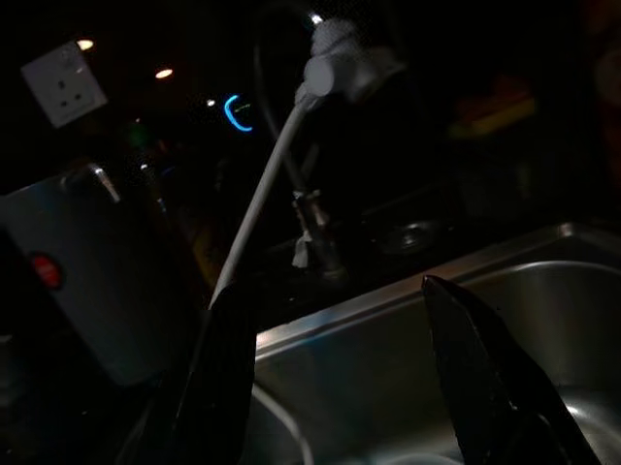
### Camera-to-point (574,345) range? A rough figure will do.
39cm, roughly.

### From the camera's point of view, how much farther is point (471,203) than point (8,203)? A rough figure will do.
The gap is 10cm.

### So how far away from us is point (49,291) in this picture? A rough figure will do.
About 41cm.

### What's the camera's distance to point (449,350)? A rough figure will do.
9cm.

### need distance point (449,350) to point (574,345)
A rough figure will do.
Looks like 39cm.

### Please determine how far apart point (49,291) and point (471,203) are. A rough figure will do.
I get 49cm.

